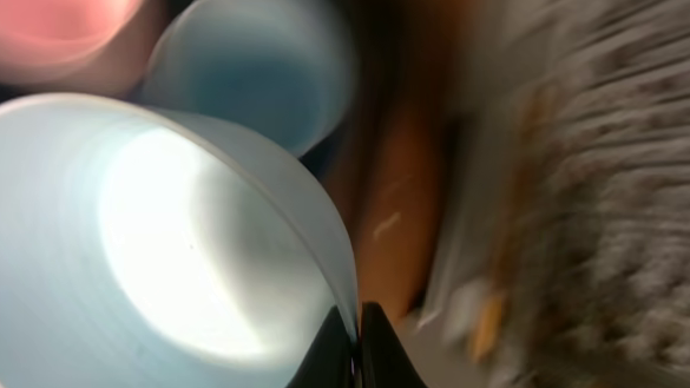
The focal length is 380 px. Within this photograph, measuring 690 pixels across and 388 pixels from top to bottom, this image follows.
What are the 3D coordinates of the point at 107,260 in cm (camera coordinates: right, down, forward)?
(-9.0, 2.5, 14.4)

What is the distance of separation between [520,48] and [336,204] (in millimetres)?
159

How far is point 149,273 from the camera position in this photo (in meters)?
0.148

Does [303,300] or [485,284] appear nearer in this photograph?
[303,300]

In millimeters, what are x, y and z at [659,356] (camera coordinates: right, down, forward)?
(271, 140, 325)

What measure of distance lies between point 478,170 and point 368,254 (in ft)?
0.319

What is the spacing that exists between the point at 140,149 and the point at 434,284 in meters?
0.185

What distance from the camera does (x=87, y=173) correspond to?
0.132 m

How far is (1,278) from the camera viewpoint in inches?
4.81

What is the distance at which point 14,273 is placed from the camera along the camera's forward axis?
0.125 metres

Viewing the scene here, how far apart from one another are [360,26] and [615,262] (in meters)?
0.281

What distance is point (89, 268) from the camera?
0.140m

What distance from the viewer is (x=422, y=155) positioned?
28.9 cm

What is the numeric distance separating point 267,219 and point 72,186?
67mm

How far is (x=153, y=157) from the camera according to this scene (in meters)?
0.137

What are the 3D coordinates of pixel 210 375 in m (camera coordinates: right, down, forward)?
(-0.052, 0.070, 0.147)

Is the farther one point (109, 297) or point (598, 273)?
point (598, 273)

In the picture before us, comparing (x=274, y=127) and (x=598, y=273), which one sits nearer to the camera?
(x=274, y=127)

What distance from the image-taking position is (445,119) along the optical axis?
0.294 m

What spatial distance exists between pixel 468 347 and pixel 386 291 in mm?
79

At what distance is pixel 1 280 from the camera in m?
0.122

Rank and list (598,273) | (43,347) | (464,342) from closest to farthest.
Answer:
(43,347)
(464,342)
(598,273)

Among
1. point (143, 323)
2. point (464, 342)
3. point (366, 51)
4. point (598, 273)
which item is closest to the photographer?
point (143, 323)
